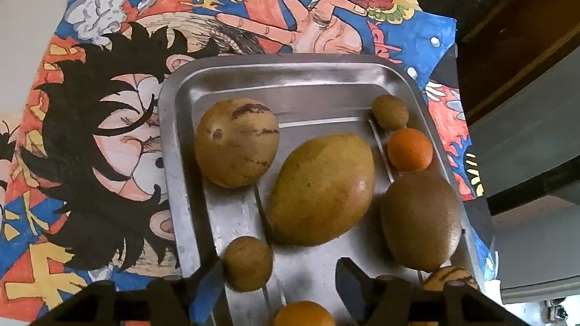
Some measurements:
### Which side of the mango is the inner side, facing the kiwi, in the image, left or right?
Right

### If objects were handed over in order from the top of the image to the bottom, which of the orange @ <304, 324> or the striped melon would be handed over last?
The orange

### Reading the scene left to right like a line of text, which comes first, the small brown round fruit @ <247, 263> or the kiwi?
The small brown round fruit

### For a loop over y counting down from height-1 in top-left-origin pixel coordinates, which is reached first, the striped melon or the kiwi?
The kiwi

